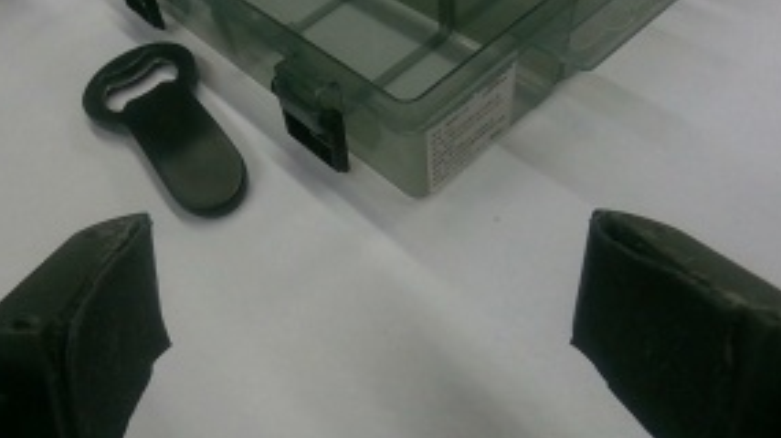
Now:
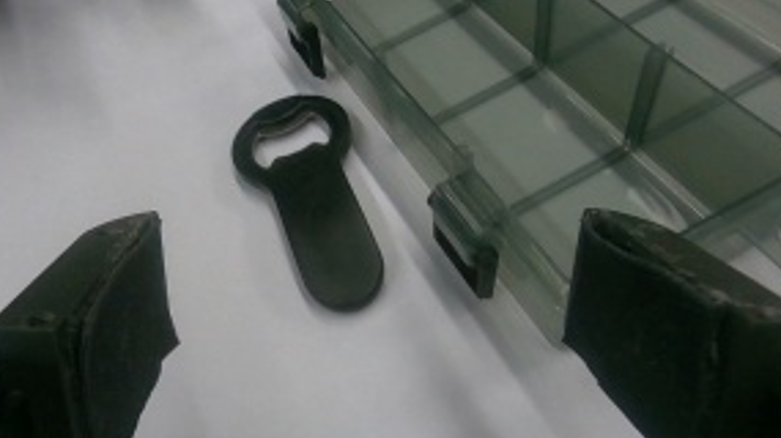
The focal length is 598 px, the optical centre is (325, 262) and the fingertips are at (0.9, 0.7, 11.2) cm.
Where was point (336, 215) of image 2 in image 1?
[195, 134]
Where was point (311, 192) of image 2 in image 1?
[166, 120]
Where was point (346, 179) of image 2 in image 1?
[200, 104]
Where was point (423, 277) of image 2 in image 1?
[285, 171]
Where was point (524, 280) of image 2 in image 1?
[378, 145]
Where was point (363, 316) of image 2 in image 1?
[235, 214]
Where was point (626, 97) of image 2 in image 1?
out of view
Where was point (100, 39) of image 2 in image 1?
out of view
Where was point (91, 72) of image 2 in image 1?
out of view
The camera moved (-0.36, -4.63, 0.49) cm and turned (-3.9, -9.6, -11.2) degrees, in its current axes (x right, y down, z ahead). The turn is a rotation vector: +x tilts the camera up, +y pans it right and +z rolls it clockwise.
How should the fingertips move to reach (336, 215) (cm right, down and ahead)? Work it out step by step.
In image 1: (195, 134)
Lens distortion: small
Corrected for the turn = (195, 134) rotated by (3.9, 9.6, 11.2) degrees = (326, 80)
Parallax in y = 80 - 215 = -135 px
Pixels from centre = 80 - 262 = -182 px
Depth = (focal length * move down - pixels from centre * move ahead) / parallax = (598 * (-4.63) - (-182) * 0.49) / (-135) = (-2768.74 - (-89.18)) / (-135) = -2679.56 / (-135) = 19.8 cm
Right of the camera = (x - centre x) * depth / focal length = (336 - 325) * 19.8 / 598 = 0.4 cm
Down from the camera = (y - centre y) * depth / focal length = (215 - 262) * 19.8 / 598 = -1.6 cm
From the fingertips = (right, down, depth) - fingertips = (0.4, -1.6, 19.8) - (0.9, 0.7, 11.2) = (-0.5, -2.3, 8.6) cm
If I closed now, would that point be between the fingertips? no
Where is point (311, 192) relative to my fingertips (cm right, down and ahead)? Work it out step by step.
In image 1: (166, 120)
Lens distortion: small
Corrected for the turn = (166, 120) rotated by (3.9, 9.6, 11.2) degrees = (301, 62)
Parallax in y = 62 - 192 = -130 px
Pixels from centre = 62 - 262 = -200 px
Depth = (focal length * move down - pixels from centre * move ahead) / parallax = (598 * (-4.63) - (-200) * 0.49) / (-130) = (-2768.74 - (-98)) / (-130) = -2670.74 / (-130) = 20.5 cm
Right of the camera = (x - centre x) * depth / focal length = (311 - 325) * 20.5 / 598 = -0.5 cm
Down from the camera = (y - centre y) * depth / focal length = (192 - 262) * 20.5 / 598 = -2.4 cm
From the fingertips = (right, down, depth) - fingertips = (-0.5, -2.4, 20.5) - (0.9, 0.7, 11.2) = (-1.4, -3.1, 9.3) cm
If I closed now, would that point be between the fingertips? no
